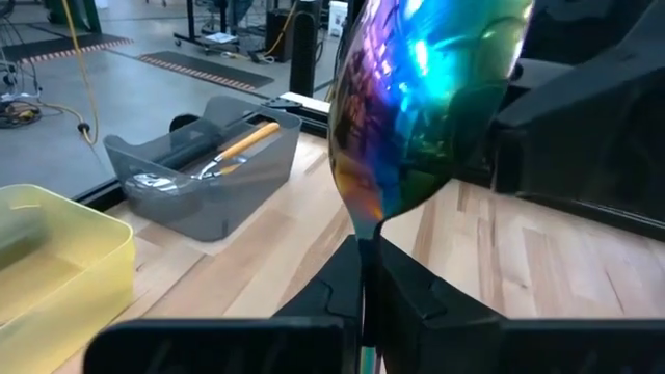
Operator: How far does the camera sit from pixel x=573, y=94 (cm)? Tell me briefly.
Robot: Measured from the camera, pixel x=573, y=94 is 6.2 cm away.
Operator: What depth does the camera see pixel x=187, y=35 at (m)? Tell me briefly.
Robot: From the viewpoint of this photo, pixel x=187, y=35 is 4.242 m away.
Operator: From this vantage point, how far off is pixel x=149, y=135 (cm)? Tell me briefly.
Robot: The estimated depth of pixel x=149, y=135 from the camera is 223.7 cm.
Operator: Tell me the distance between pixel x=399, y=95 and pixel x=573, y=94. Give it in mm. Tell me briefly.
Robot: The straight-line distance between pixel x=399, y=95 and pixel x=573, y=94 is 32 mm.
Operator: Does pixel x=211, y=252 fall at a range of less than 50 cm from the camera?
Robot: yep
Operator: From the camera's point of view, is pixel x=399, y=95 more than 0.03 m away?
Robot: yep
